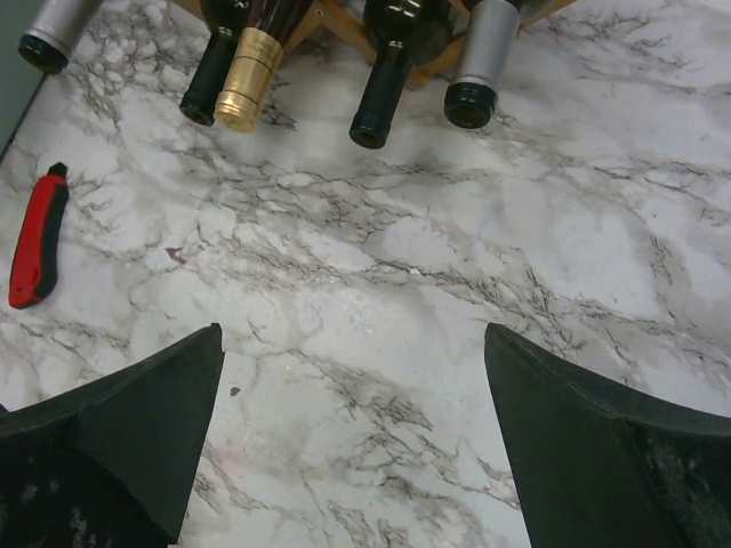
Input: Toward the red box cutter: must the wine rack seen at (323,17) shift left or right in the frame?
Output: Left
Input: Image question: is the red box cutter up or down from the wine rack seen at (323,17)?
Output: Down
